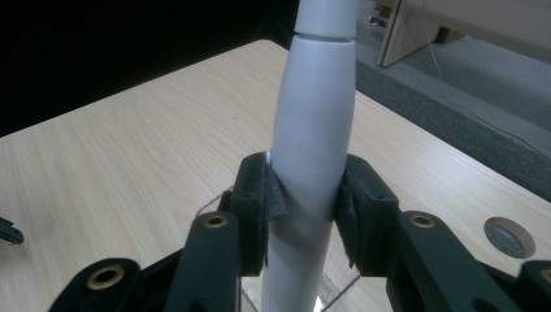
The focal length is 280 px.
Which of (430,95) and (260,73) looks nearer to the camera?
(260,73)

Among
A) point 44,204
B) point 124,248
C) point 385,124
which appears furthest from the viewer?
point 385,124

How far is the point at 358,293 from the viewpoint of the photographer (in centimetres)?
27.4

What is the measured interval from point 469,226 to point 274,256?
1.024 feet

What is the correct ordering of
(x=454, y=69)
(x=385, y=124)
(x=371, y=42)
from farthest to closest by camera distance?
(x=371, y=42)
(x=454, y=69)
(x=385, y=124)

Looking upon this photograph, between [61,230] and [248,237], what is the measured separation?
0.348 meters

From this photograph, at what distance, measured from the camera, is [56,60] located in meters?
0.526

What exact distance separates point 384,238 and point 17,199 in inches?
17.55

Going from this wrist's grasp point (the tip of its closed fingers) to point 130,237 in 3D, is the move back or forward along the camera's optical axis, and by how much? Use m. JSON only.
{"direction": "forward", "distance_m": 0.203}

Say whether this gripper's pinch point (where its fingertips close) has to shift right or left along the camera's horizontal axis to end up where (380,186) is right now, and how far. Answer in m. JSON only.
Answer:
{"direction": "right", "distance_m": 0.021}

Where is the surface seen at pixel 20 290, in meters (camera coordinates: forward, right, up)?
(0.279, -0.253, -0.134)

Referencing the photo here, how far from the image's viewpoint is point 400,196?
0.346 m

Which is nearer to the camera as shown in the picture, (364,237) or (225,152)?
(364,237)

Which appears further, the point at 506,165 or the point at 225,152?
the point at 506,165

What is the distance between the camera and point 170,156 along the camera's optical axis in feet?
1.294

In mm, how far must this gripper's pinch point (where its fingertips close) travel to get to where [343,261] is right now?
214

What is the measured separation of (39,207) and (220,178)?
22.0 cm

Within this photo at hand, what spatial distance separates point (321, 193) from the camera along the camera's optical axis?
0.293ft

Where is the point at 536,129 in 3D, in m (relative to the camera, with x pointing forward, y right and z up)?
(1.322, 1.230, 0.124)

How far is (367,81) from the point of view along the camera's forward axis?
1.627m

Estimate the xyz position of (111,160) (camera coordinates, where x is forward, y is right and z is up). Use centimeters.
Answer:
(39.1, -22.8, -0.7)

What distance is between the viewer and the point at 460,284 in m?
0.051

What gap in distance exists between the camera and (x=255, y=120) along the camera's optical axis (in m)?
0.442

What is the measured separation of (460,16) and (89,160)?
1.555 meters

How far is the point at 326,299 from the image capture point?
268mm

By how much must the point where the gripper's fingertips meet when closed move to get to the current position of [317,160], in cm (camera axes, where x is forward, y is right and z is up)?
(-2.8, 0.4, 0.5)

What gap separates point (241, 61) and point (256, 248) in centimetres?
53.1
